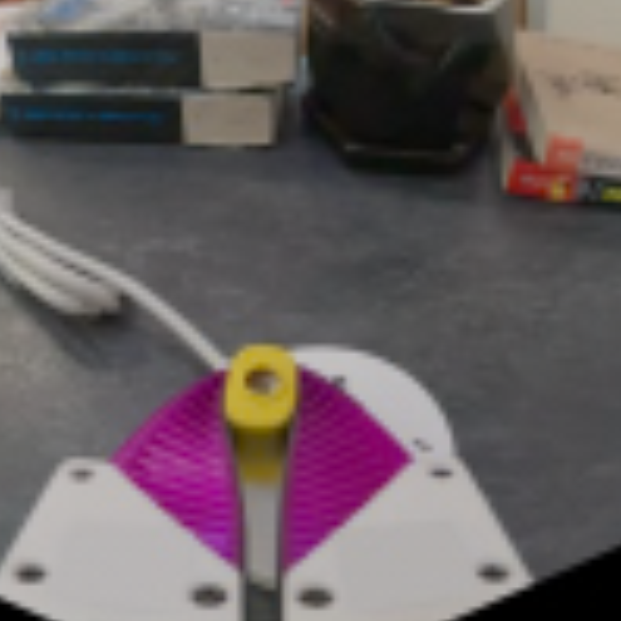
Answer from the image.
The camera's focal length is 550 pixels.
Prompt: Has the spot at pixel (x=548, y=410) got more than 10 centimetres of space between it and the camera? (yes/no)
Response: yes

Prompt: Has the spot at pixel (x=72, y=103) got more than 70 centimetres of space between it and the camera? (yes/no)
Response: no

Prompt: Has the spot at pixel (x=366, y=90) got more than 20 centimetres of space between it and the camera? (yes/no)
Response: yes

